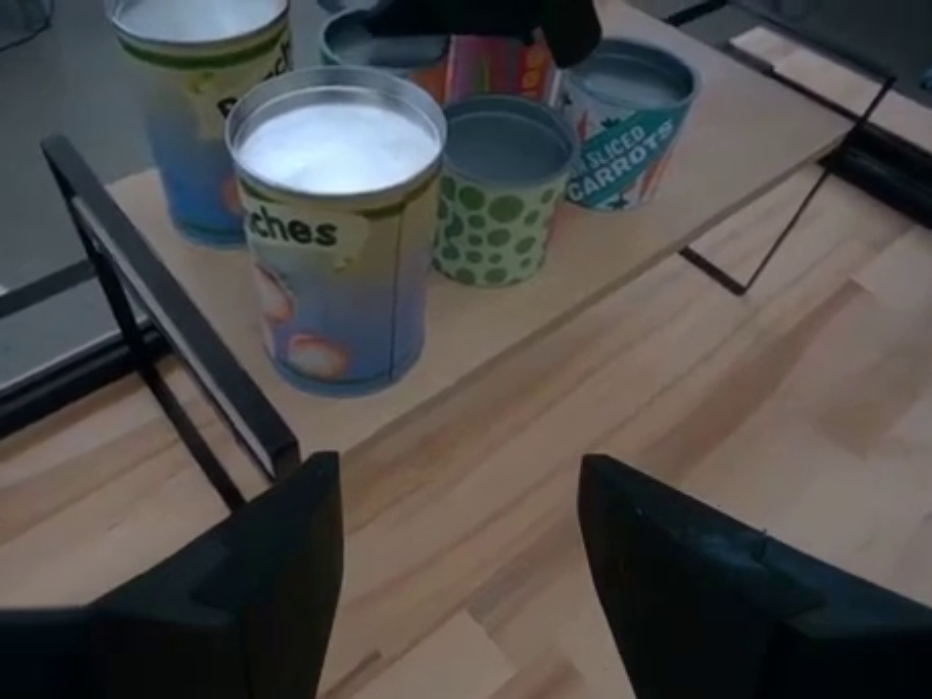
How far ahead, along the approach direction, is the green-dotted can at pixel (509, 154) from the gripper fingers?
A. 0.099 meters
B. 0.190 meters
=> B.
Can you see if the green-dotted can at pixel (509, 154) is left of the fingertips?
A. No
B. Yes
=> A.
